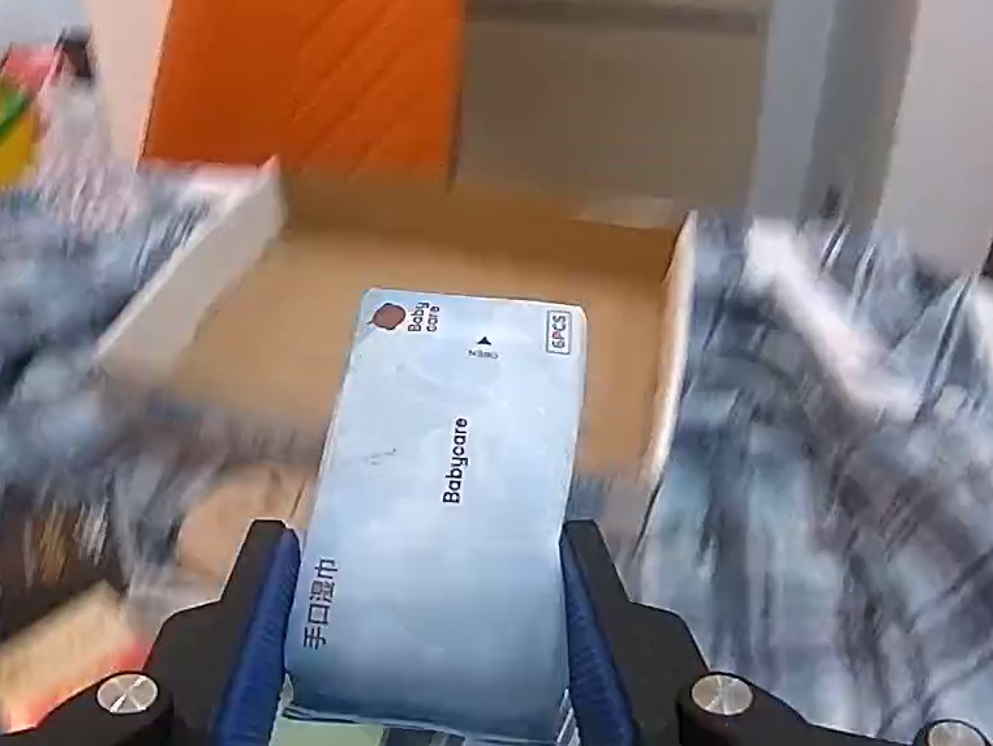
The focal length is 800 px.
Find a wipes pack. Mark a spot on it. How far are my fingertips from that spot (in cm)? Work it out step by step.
Where the fingertips would meet: at (430, 555), depth ≈ 12.9 cm
Wipes pack: at (426, 599), depth ≈ 10.8 cm
Forward = object depth - fingertip depth = 10.8 - 12.9 = -2.1 cm
Right of the fingertips ≈ -0.1 cm
Down from the fingertips ≈ 0.1 cm
Straight-line distance = √(forward² + right² + down²) = √((-2.1)² + (-0.1)² + 0.1²) = 2.1 cm
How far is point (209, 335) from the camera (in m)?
0.407
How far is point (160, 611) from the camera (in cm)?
24.4
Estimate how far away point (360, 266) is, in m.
0.449
